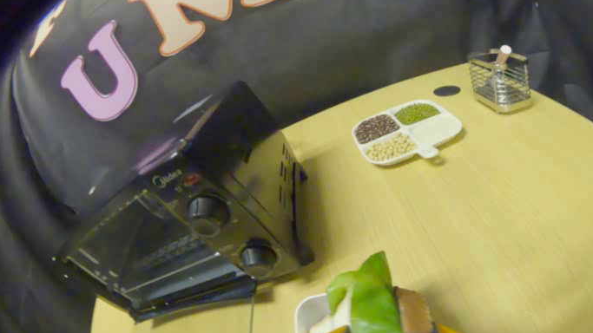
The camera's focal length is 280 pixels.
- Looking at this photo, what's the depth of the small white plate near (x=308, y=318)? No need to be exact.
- 0.22 m
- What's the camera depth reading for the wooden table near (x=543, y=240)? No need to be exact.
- 0.18 m
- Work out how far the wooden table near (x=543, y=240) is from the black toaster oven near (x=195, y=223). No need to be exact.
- 0.32 m
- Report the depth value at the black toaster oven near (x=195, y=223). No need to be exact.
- 0.23 m
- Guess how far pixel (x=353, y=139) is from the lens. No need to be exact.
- 0.49 m
